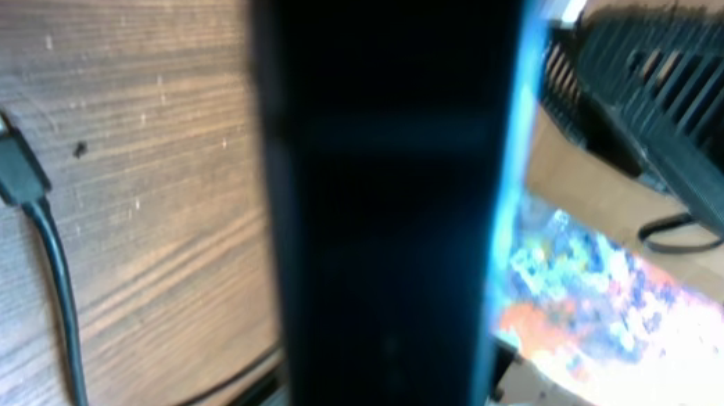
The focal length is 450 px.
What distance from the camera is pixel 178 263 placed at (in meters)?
0.214

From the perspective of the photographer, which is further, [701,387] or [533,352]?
[533,352]

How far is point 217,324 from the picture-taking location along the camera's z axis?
0.900 ft

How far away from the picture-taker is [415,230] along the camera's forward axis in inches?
2.85

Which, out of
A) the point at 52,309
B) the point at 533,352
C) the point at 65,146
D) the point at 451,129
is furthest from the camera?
the point at 533,352

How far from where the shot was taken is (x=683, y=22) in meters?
0.122

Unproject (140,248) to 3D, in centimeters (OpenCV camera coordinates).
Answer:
(-9.2, 1.9, 19.0)

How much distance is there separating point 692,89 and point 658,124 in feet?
0.041

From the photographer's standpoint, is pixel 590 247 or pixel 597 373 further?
pixel 597 373

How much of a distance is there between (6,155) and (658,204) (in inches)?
36.27

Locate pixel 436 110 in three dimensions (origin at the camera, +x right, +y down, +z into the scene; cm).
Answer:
(1.1, -1.4, 6.9)

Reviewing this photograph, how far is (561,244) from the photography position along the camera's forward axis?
955 mm

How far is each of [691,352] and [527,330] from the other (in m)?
0.335

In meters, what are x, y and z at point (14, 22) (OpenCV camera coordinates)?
(-0.086, -0.044, 0.114)

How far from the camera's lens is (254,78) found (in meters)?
0.187

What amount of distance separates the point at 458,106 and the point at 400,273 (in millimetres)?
28

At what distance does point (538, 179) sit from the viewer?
923 mm

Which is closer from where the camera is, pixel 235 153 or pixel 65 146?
pixel 65 146

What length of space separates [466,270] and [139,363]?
0.219 meters

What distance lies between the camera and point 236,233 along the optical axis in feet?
0.779

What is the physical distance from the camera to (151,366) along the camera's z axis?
243mm

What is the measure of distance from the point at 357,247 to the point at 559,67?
193 millimetres

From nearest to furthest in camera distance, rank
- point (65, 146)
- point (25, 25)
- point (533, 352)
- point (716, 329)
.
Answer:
point (25, 25) < point (65, 146) < point (716, 329) < point (533, 352)
